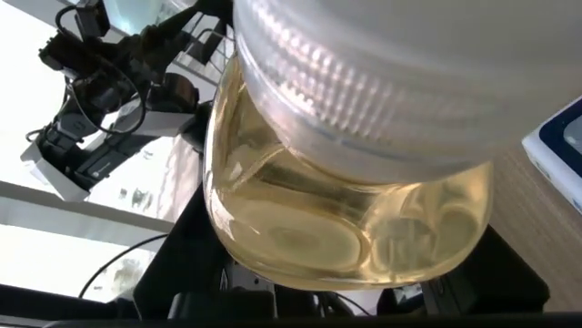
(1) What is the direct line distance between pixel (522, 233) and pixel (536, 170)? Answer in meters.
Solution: 0.066 m
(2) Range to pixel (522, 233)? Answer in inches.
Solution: 11.3 in
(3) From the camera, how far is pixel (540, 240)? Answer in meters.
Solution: 0.275 m
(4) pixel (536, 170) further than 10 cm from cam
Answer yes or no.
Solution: yes
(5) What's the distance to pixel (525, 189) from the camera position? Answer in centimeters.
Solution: 30.0 cm
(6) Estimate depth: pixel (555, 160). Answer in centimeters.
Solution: 24.4 cm
